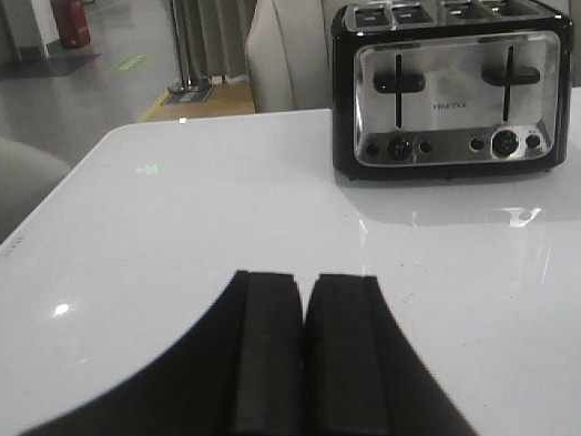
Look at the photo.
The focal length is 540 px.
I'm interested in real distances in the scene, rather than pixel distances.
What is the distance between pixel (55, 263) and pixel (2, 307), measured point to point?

7.1 cm

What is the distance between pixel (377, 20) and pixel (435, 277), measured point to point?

32.6 cm

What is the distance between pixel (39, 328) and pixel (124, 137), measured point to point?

48.3 cm

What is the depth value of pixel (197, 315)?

46.3 cm

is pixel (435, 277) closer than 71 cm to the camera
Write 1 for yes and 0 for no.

1

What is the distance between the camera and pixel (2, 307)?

50.0 cm

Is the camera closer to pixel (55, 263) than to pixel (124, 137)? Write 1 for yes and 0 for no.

1

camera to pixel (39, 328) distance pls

46.9 cm

